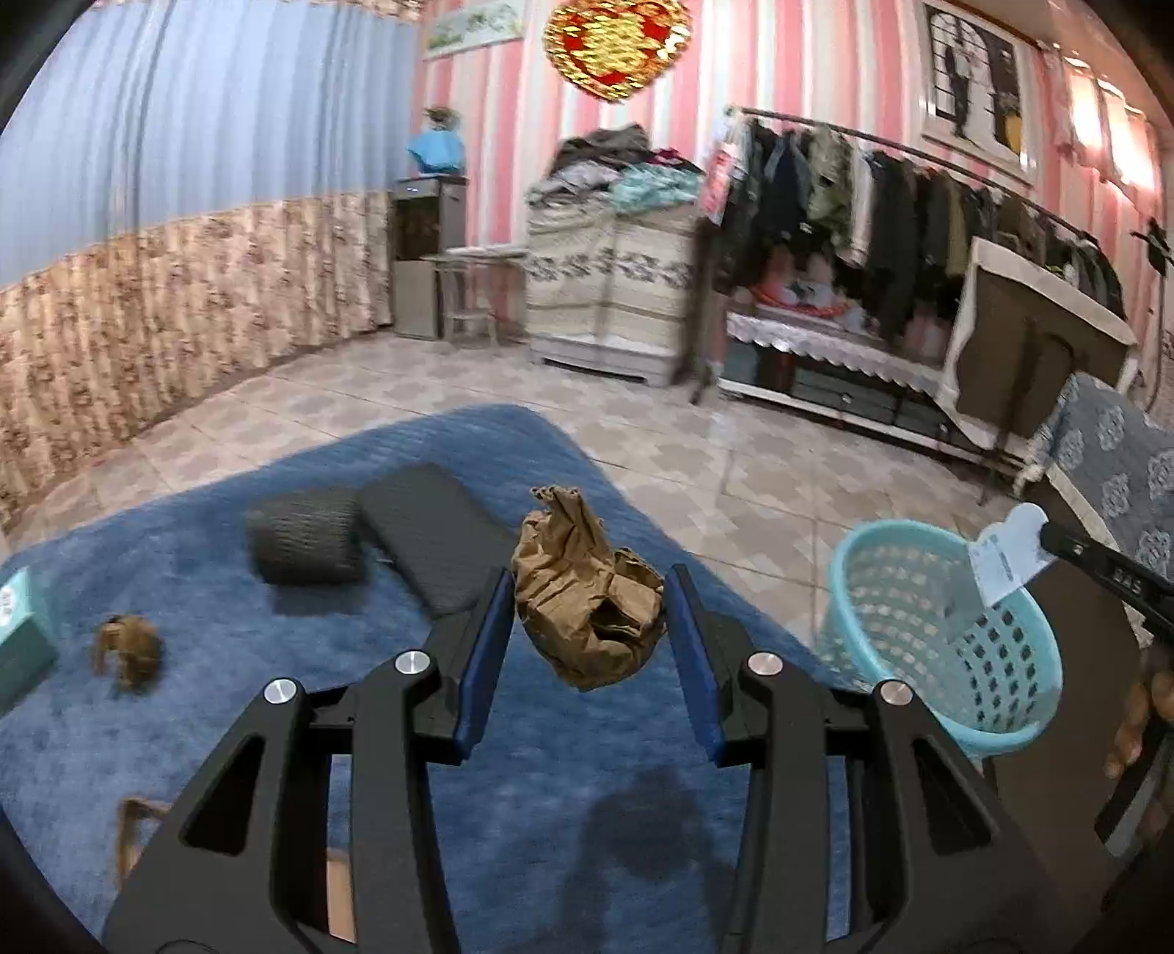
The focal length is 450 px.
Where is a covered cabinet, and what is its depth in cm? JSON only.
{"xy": [610, 279], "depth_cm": 190.3}
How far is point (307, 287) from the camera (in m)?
2.141
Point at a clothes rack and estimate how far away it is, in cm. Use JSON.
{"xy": [917, 221], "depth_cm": 124.4}
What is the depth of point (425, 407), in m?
1.746
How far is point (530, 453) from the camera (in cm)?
41.0
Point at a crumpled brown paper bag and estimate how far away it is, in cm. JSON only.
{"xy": [588, 595], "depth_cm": 10.8}
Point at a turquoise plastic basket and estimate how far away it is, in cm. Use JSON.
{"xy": [945, 623], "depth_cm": 34.7}
